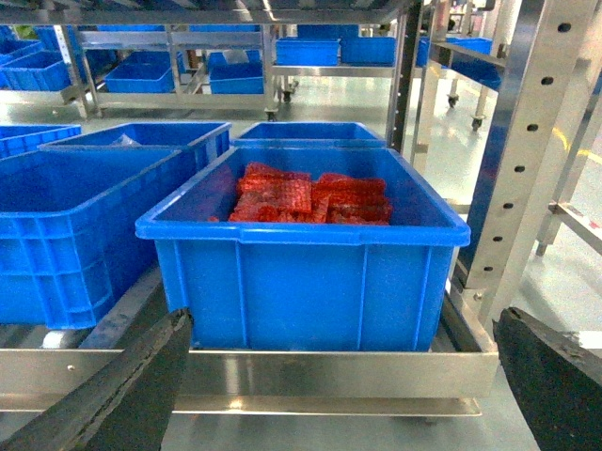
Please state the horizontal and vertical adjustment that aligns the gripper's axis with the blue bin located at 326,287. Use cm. Right: 0.7 cm and down: 19.0 cm
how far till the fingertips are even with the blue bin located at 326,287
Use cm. About 25.5 cm
